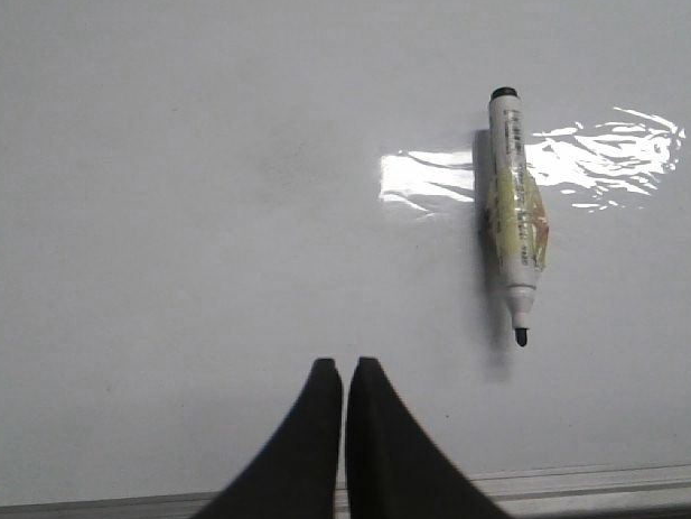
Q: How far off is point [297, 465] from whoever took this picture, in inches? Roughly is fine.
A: Close to 3 in.
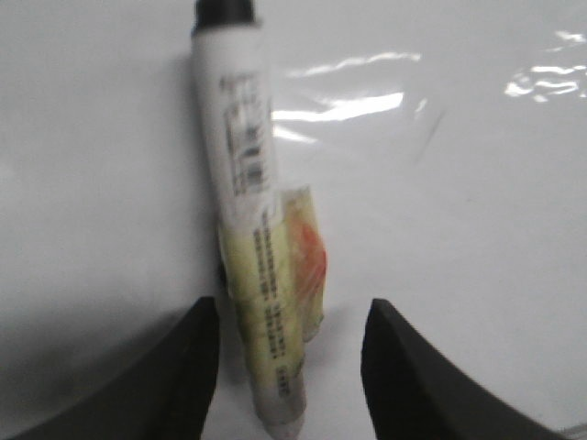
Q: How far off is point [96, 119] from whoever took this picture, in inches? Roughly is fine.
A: Close to 5 in.
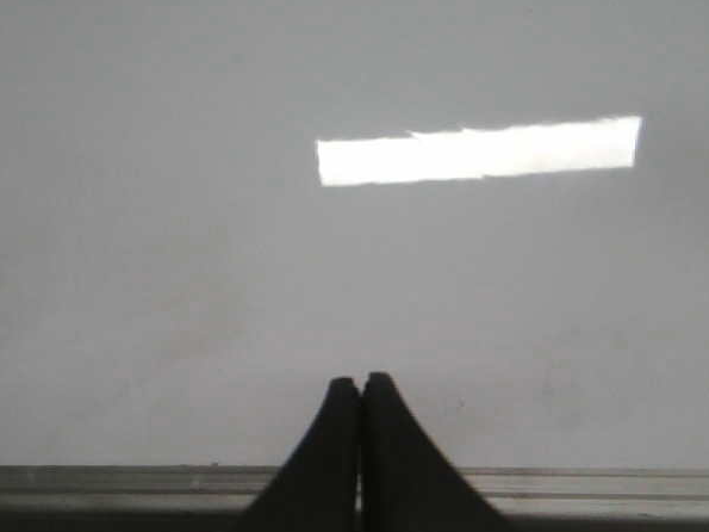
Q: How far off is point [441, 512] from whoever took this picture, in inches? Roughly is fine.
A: Close to 3 in.
